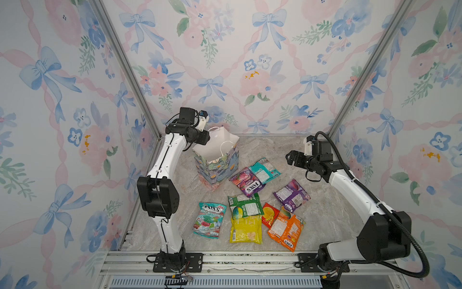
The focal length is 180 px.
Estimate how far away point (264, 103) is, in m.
1.086
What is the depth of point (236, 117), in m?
1.170
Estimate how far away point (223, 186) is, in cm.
98.3
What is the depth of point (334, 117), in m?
1.158
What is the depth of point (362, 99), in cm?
96.8
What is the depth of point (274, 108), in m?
1.114
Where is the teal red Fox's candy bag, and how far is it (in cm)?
(210, 218), 84.5 cm
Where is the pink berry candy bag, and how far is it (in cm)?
(245, 180), 97.7 cm
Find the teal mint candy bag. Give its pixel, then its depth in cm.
(264, 170), 102.4 cm
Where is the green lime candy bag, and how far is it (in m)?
(241, 206), 0.879 m
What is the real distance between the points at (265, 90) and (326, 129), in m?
0.550
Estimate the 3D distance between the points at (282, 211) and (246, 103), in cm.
64.0
